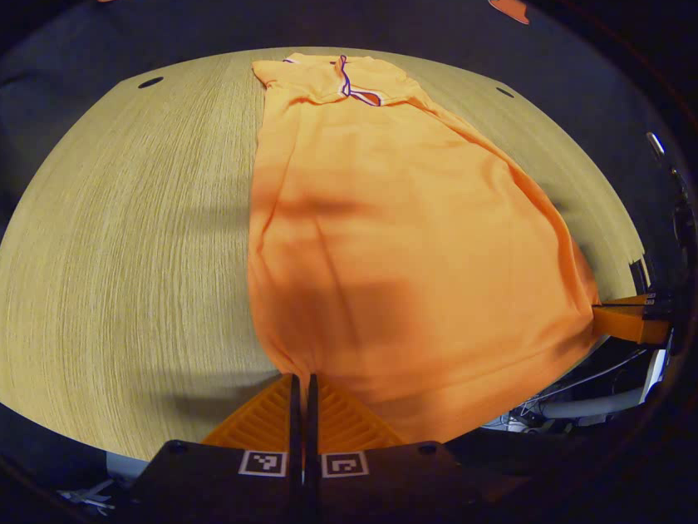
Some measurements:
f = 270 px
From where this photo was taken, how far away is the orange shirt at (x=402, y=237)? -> I'd say 7.4 inches.
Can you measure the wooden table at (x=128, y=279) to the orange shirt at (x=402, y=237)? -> 8.1 inches
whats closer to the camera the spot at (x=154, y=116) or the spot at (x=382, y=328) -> The spot at (x=382, y=328), by the look of it.
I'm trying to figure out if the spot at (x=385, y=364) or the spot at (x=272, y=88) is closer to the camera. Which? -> The nearer one is the spot at (x=385, y=364).
